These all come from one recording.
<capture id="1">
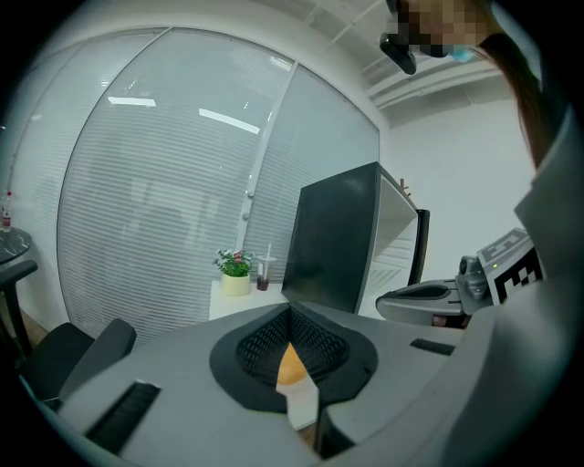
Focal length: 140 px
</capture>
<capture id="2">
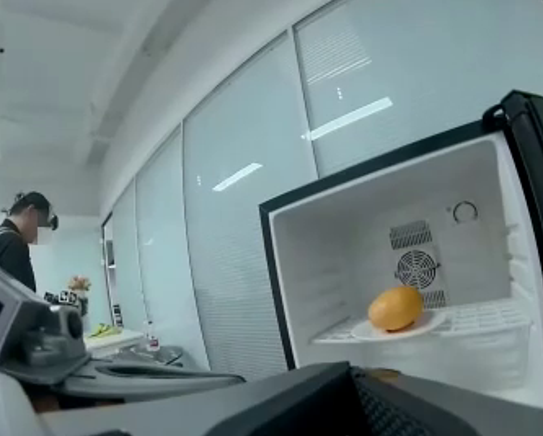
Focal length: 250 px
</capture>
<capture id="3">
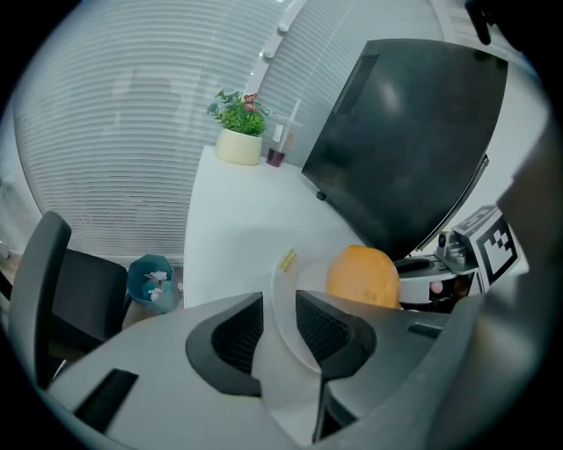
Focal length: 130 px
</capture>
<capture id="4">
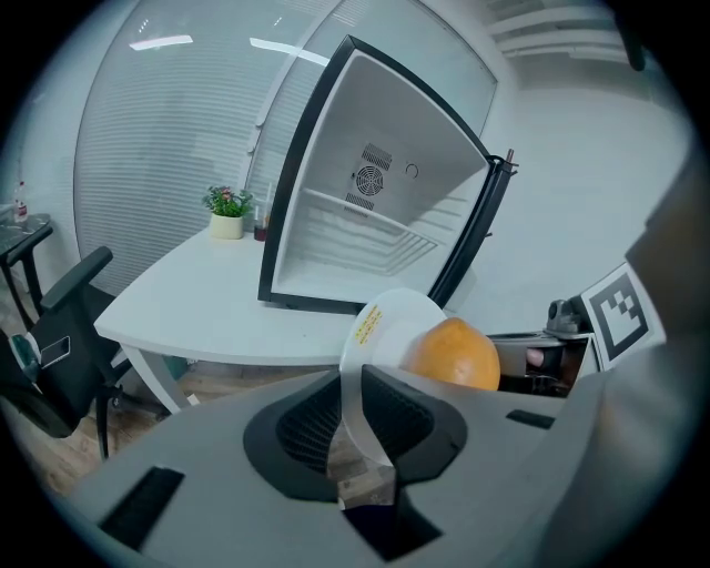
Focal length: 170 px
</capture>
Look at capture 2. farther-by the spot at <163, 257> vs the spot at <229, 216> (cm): 63.1
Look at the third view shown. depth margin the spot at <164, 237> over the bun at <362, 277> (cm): 43.0
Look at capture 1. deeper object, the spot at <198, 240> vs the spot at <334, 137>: spot at <334, 137>
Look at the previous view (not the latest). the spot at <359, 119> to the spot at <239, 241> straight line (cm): 32.9
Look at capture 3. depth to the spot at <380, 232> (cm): 20.2
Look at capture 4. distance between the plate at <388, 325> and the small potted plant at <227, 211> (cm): 62.7
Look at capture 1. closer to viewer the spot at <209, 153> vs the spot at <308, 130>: spot at <209, 153>
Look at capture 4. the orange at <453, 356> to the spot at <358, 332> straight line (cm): 7.1
